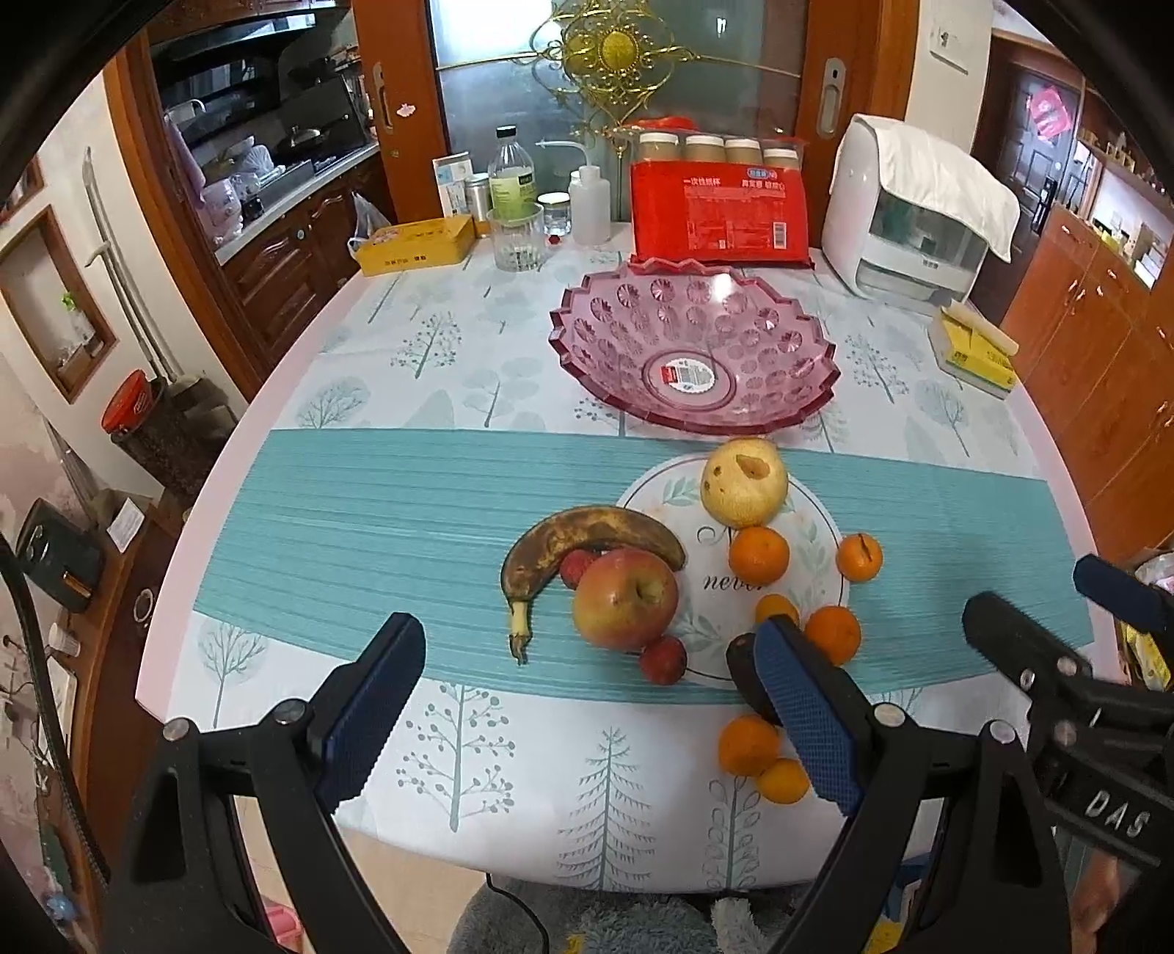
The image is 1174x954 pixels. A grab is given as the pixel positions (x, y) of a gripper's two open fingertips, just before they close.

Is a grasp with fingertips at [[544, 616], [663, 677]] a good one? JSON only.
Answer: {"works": false, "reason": "slips"}

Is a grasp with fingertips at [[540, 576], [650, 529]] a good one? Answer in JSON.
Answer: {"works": false, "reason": "slips"}

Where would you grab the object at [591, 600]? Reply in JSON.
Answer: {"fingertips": [[561, 616], [688, 608]]}

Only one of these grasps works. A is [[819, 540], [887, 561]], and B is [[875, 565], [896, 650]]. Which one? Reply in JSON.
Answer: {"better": "A", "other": "finger_hits_object"}

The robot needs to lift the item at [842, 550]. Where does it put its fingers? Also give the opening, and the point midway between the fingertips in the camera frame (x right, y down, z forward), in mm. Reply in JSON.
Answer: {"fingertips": [[830, 536], [875, 591]], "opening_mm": 62, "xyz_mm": [218, 54, 317]}

